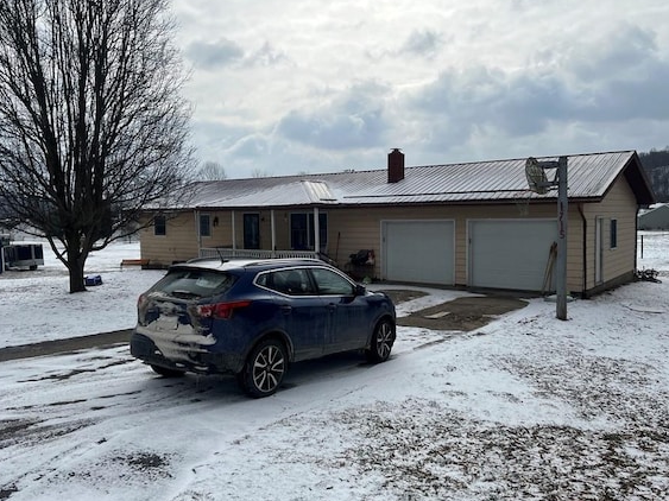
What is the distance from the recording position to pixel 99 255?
40.1 meters

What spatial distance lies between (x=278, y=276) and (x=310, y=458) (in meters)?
2.61

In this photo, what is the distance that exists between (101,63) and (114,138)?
1962mm

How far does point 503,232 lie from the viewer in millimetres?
15176

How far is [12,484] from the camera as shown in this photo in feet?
13.5

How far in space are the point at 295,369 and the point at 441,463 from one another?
330 centimetres

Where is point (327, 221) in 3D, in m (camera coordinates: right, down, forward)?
(-0.24, -1.02, 19.26)

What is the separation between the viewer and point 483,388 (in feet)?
21.7

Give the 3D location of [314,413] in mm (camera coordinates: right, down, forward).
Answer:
(-207, 1691, 5726)

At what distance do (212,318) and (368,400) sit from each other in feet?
6.41

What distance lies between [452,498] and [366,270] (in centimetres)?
1420

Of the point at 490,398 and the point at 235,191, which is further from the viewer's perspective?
the point at 235,191

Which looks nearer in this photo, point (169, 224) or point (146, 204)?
point (146, 204)

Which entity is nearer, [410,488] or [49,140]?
[410,488]

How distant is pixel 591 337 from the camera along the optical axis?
9759 millimetres

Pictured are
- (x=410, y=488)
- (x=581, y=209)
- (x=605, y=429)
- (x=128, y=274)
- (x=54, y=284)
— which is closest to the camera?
(x=410, y=488)

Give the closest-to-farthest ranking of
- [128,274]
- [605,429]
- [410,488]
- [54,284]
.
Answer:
[410,488] < [605,429] < [54,284] < [128,274]

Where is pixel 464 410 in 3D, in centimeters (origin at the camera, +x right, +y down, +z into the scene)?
(139, 171, 588)

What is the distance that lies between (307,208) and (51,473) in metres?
14.6

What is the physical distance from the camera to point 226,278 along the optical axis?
20.5ft

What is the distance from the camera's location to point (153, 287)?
655 centimetres

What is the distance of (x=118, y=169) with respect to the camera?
14.8 meters

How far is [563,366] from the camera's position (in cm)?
780
